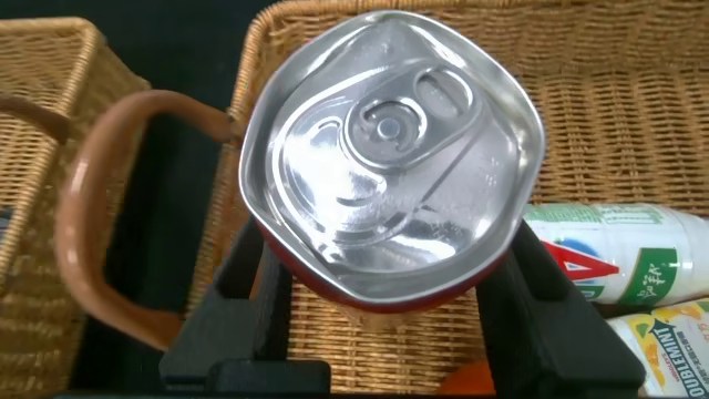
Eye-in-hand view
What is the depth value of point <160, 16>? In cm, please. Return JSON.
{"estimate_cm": 33.1}

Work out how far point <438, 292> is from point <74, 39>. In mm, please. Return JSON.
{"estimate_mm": 310}

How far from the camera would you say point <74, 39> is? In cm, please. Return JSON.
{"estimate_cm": 25.4}

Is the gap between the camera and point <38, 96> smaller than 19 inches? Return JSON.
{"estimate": true}

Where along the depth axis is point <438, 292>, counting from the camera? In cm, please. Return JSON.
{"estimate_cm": 7.8}

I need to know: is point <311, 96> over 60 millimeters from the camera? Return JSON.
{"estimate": true}

